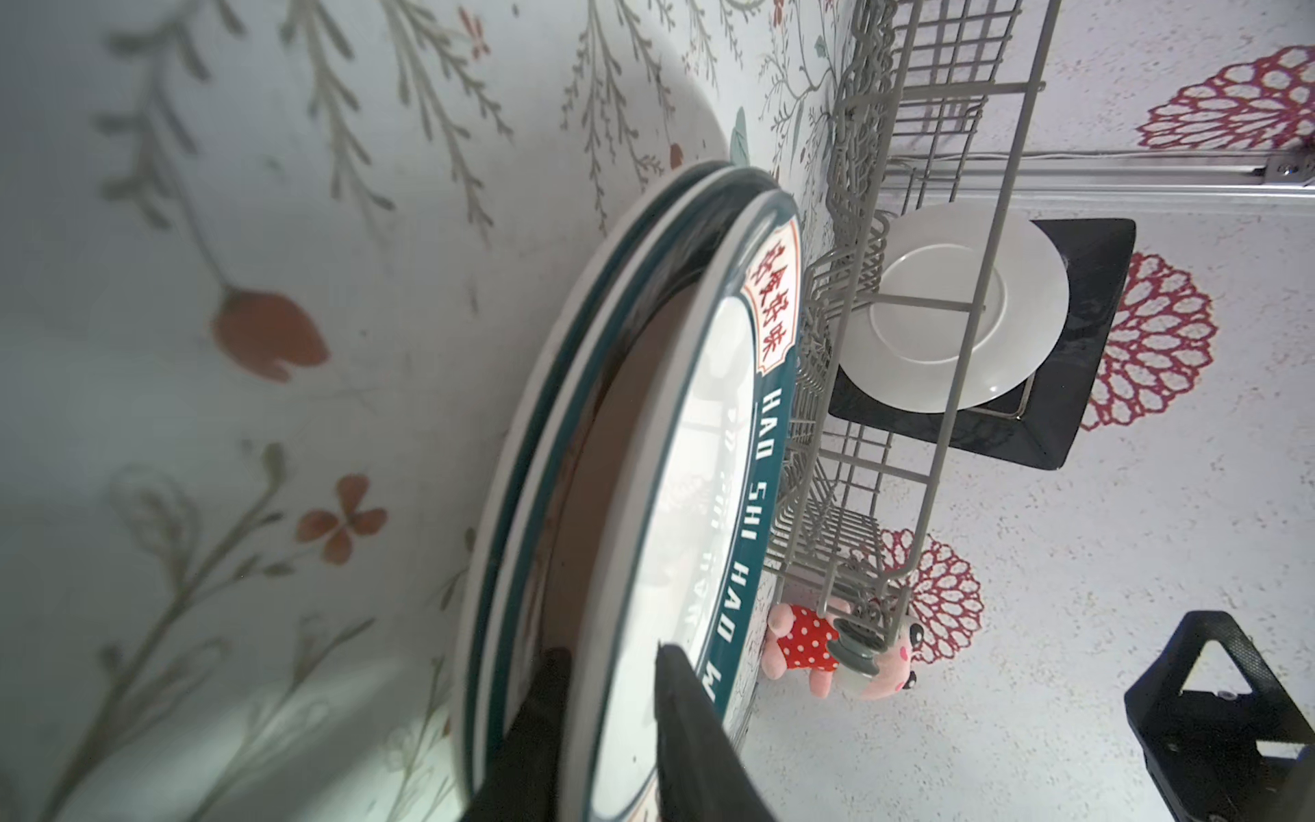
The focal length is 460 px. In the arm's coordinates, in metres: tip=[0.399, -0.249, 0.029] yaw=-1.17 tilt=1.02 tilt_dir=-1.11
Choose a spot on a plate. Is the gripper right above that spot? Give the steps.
Plate: pixel (901, 340)
Going straight down, the gripper lands at: (556, 626)
Gap right in the image ≈ 0.413 m
Gap up in the image ≈ -0.033 m (as if seen from straight overhead; perspective puts the point's pixel above the landing spot)
Image right, in the arm's axes = (cos(yaw), sin(yaw)) = (cos(-1.17), sin(-1.17)) = (0.390, -0.921)
Image up, in the arm's axes = (-sin(yaw), cos(yaw)) = (0.921, 0.390)
Move = gap right · image right + gap up · image up = 0.413 · (0.390, -0.921) + (-0.033) · (0.921, 0.390) = (0.131, -0.393) m
New position = tip + move = (0.399, -0.249) + (0.131, -0.393) = (0.530, -0.642) m
Length of the move = √(0.131² + (-0.393)²) = 0.414 m
Lined up (within 0.02 m)? 0.414 ≥ 0.02, so no
